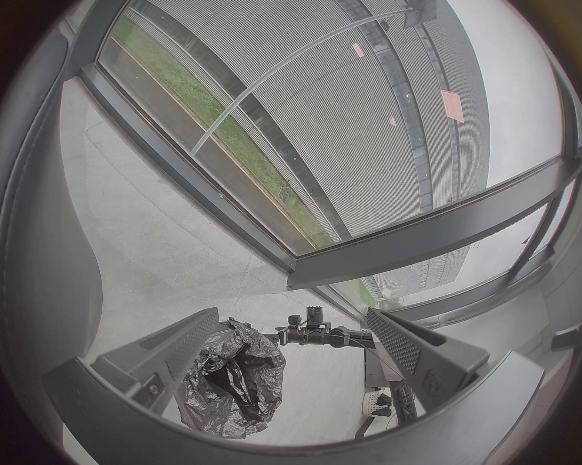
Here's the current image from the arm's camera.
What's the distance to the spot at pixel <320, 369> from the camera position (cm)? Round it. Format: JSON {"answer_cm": 78}
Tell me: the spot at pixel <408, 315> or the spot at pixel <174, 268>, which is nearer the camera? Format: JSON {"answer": "spot at pixel <174, 268>"}
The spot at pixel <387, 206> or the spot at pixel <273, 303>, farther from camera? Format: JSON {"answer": "spot at pixel <273, 303>"}
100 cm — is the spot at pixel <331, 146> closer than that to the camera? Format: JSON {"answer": true}
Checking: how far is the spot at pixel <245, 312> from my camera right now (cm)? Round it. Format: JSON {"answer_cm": 55}
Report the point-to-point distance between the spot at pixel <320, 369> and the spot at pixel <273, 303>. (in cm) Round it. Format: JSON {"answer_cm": 60}
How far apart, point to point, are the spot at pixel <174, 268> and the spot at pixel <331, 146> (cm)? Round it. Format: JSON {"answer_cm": 60}
